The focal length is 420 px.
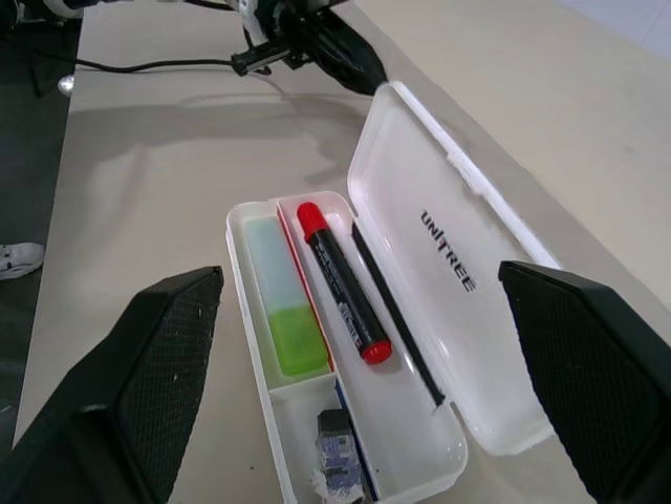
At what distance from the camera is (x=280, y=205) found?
0.30 meters

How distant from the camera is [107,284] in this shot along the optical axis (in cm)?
25.3

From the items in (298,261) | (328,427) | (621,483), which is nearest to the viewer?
(621,483)

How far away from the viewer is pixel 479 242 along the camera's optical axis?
196 mm

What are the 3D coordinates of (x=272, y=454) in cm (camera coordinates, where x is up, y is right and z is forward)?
(-9.6, -2.8, 19.6)

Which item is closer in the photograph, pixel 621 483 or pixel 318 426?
pixel 621 483

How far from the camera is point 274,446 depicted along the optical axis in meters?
0.19

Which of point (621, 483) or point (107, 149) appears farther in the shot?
point (107, 149)

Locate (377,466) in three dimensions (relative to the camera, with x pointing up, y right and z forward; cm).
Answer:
(-10.4, 2.3, 19.9)

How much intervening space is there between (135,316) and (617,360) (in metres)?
0.08

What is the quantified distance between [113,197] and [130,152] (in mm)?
55

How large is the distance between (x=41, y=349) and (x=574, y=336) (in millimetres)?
256

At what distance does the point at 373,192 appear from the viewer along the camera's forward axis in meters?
0.28

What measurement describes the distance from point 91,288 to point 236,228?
96mm

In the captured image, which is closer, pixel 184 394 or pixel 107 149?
pixel 184 394

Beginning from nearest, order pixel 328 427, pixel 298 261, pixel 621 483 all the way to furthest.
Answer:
1. pixel 621 483
2. pixel 328 427
3. pixel 298 261

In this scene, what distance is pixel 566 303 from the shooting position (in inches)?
2.97

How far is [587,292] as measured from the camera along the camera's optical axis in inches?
2.90

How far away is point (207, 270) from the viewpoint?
96 mm

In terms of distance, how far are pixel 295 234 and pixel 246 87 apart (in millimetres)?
205

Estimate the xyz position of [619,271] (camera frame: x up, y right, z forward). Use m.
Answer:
(-0.015, 0.218, 0.309)

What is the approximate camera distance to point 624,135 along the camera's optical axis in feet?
1.43

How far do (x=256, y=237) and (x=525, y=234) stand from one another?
17.1 centimetres
